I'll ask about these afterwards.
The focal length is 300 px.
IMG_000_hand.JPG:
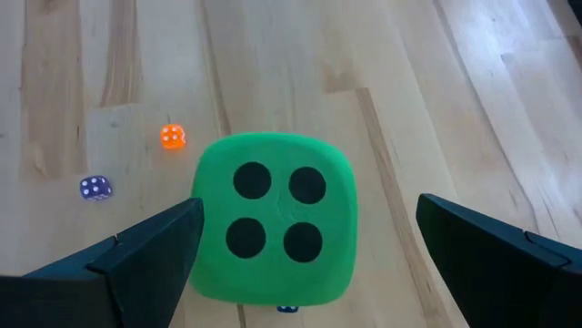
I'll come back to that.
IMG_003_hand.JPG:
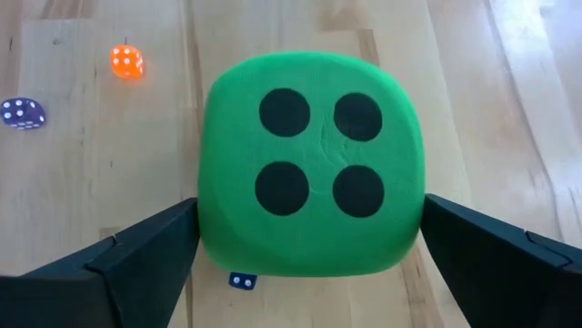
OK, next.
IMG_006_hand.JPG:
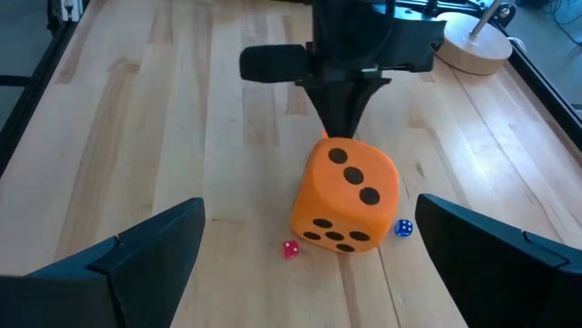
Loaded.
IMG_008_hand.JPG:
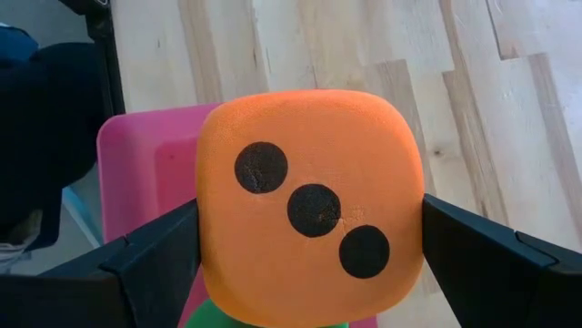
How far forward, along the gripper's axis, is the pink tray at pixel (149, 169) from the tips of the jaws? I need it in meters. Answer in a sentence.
Along the tool axis, the pink tray at pixel (149, 169) sits beyond the tool tip by 0.155 m.
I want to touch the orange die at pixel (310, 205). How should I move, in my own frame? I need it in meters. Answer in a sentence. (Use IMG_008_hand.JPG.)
Relative to the jaws and in their own frame, the orange die at pixel (310, 205) is 0.004 m left, 0.009 m up and 0.012 m back.
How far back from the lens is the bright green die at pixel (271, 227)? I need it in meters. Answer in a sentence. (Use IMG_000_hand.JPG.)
The z-distance from the camera to the bright green die at pixel (271, 227) is 0.130 m.
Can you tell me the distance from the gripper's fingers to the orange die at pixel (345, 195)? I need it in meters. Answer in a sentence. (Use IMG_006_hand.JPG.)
From the fingertips, the distance to the orange die at pixel (345, 195) comes to 0.133 m.
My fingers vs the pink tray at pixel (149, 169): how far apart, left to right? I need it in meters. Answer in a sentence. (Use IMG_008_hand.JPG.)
The lateral move that lines the hand up with the pink tray at pixel (149, 169) is 0.140 m left.
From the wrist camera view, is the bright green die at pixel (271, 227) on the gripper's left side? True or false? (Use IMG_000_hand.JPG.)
True
